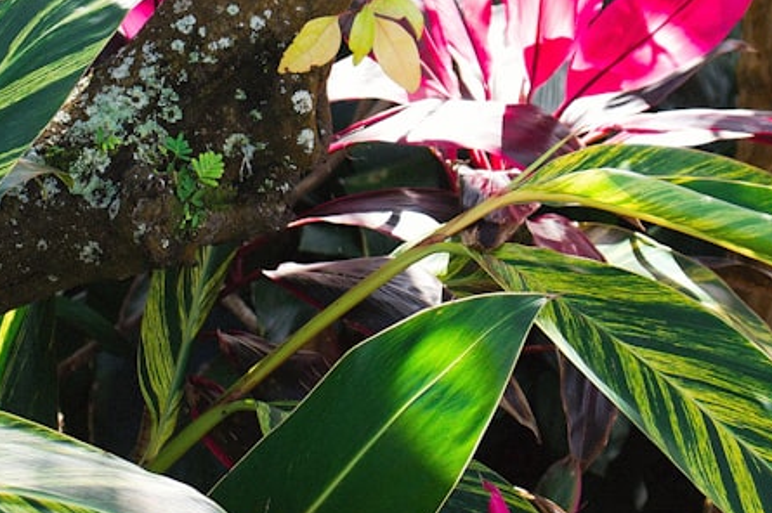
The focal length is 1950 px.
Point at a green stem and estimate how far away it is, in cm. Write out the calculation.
Pixel: (313, 330)
Endpoints: (146, 465), (510, 194)
Apparent span = sqrt((510 - 146)^2 + (465 - 194)^2) = 454 px
Real span ≈ 28.3 cm
Distance from the camera = focal length * real span / apparent span = 1950 * 28.3 / 454 = 121.6 cm
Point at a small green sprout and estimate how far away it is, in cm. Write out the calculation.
Pixel: (363, 33)
Endpoints: (290, 42), (422, 26)
Apparent span = sqrt((422 - 290)^2 + (42 - 26)^2) = 133 px
Real span ≈ 7.8 cm
Distance from the camera = focal length * real span / apparent span = 1950 * 7.8 / 133 = 114.4 cm
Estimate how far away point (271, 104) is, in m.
1.199
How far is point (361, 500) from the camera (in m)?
1.008
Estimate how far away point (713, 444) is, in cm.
102.0
